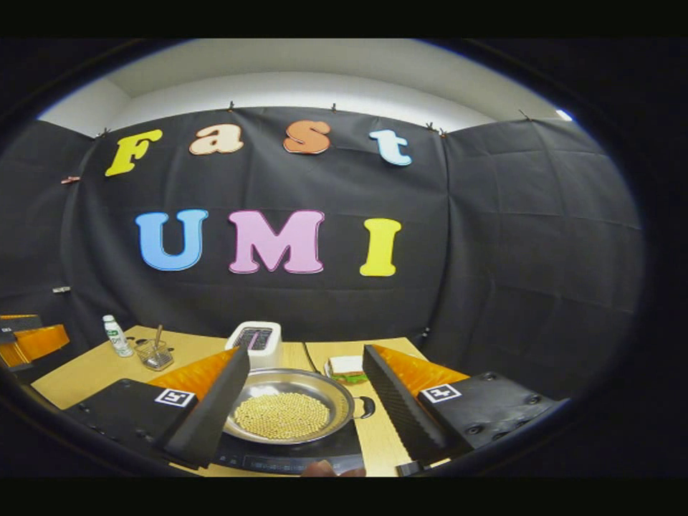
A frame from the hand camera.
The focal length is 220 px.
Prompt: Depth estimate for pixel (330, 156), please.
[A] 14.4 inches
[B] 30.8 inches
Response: B

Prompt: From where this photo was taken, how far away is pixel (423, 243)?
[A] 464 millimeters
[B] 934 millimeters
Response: B

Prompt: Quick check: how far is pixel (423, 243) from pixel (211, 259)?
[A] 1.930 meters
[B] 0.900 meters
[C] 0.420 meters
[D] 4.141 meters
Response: B

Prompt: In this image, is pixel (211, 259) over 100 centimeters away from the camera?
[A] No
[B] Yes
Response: A

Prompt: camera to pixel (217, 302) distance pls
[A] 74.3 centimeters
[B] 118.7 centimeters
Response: A

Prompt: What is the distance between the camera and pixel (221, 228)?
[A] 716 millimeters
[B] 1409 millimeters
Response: A

